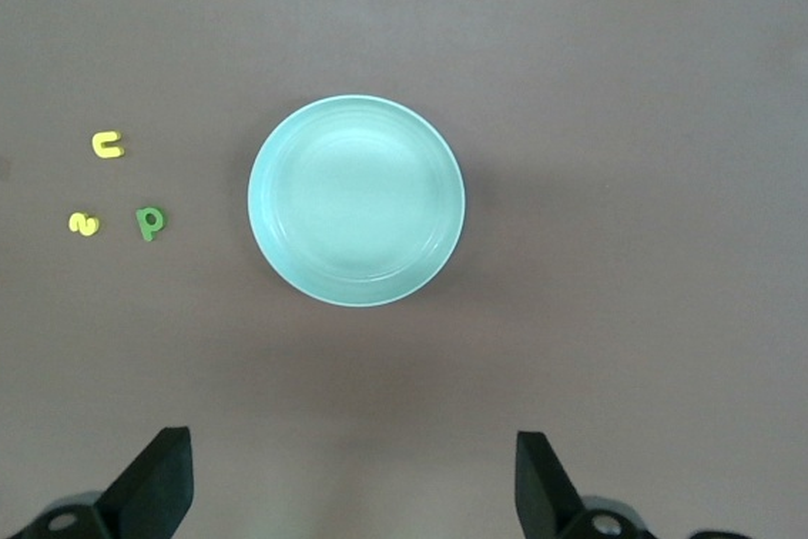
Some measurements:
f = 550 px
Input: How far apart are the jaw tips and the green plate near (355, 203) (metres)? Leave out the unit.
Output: 0.377
